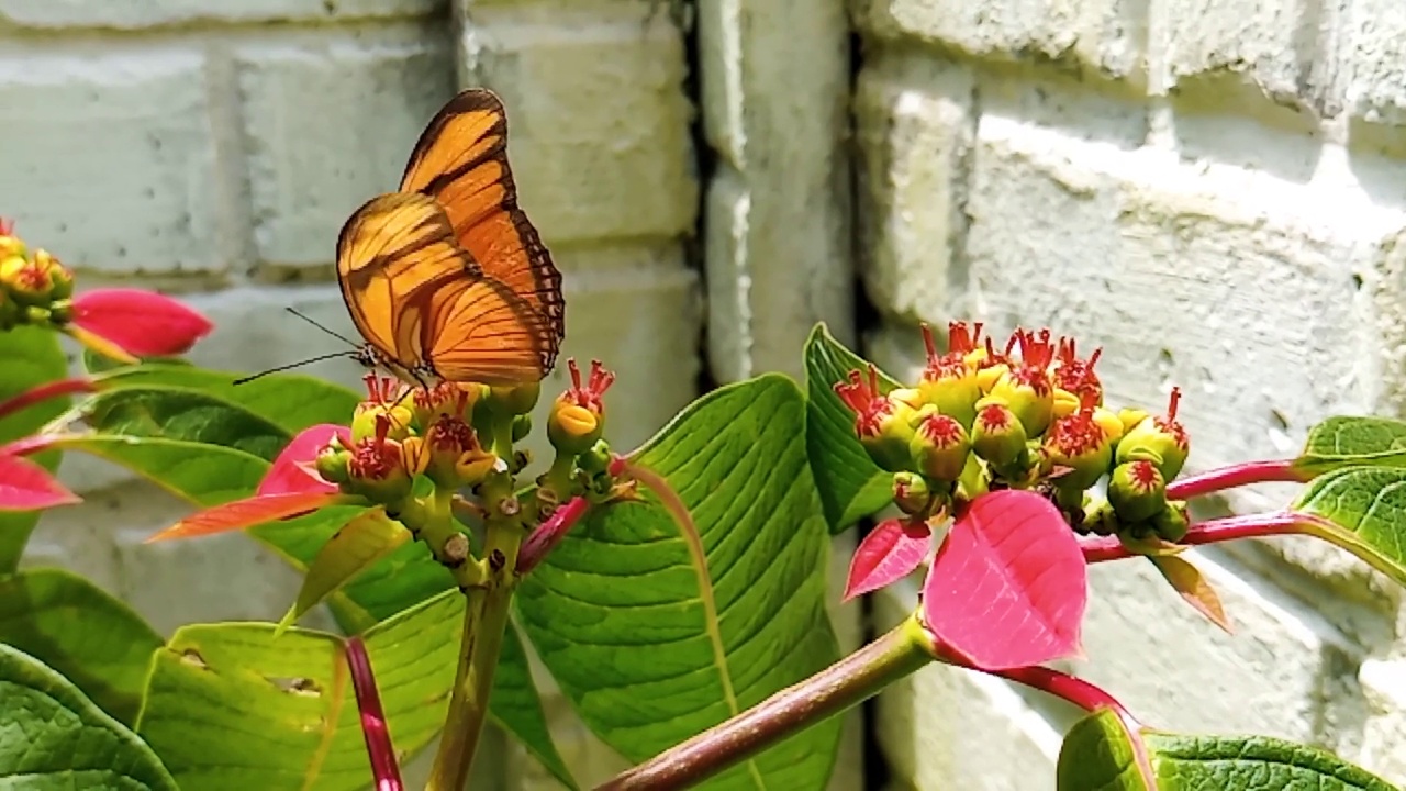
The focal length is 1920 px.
Not the length, the width: how wide is the green leaf located at (696, 600)?
About 0.069 meters

Which is farther from the spot the photo was taken from, the green leaf located at (696, 600) or the flower cluster located at (1020, 432)?
The green leaf

What is the length of the flower cluster located at (1020, 432) at its widest or tallest, whichever is longer?
About 0.061 meters

Between the green leaf located at (696, 600) and the flower cluster located at (1020, 432), what's the distance?
About 0.145 meters

